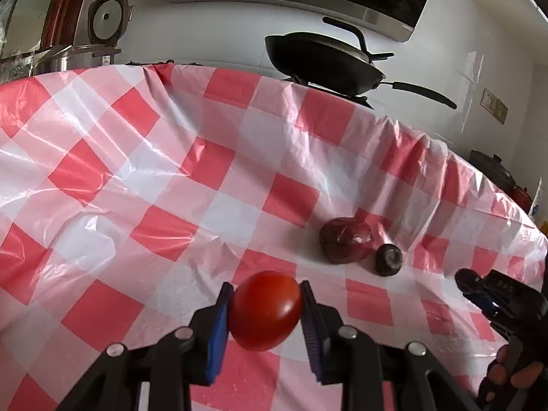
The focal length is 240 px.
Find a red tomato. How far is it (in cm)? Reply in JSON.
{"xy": [264, 309], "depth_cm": 9.6}
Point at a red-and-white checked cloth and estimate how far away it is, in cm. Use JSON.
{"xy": [118, 192], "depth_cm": 20.5}
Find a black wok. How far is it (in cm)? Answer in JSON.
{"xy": [326, 61], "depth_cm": 38.2}
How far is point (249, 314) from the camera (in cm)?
9.6
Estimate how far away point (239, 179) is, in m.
0.272
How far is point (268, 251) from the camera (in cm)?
24.8
